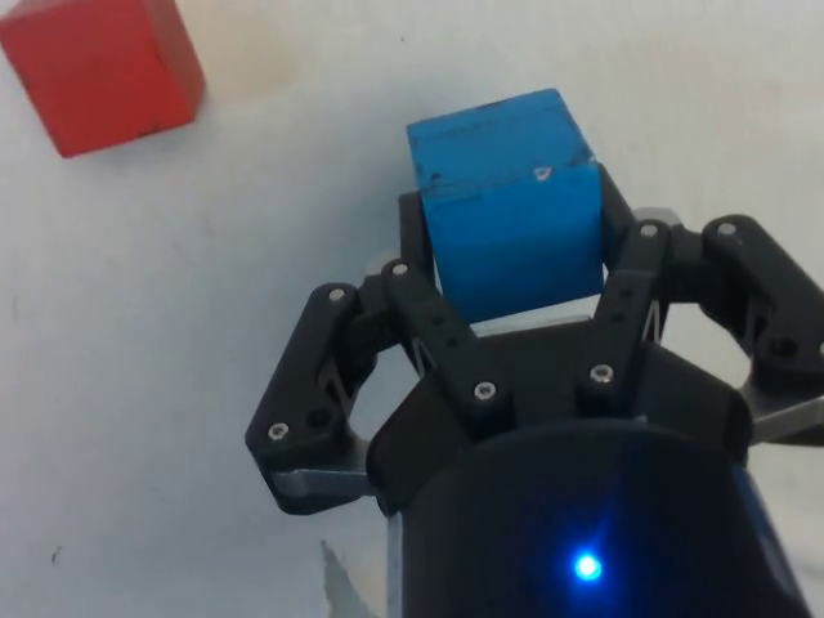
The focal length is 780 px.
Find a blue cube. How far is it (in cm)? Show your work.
Pixel: (511, 216)
Endpoints: (427, 226), (600, 185)
Size in pixels = sqrt((600 - 427)^2 + (226 - 185)^2) = 178 px
Actual size ≈ 4.5 cm
Depth = focal length * actual size / size in pixels = 780 * 4.5 / 178 = 19.7 cm
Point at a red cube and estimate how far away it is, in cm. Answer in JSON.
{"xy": [102, 71], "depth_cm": 26.1}
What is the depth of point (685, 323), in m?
0.420
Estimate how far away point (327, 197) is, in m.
0.353
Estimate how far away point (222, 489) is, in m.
0.447
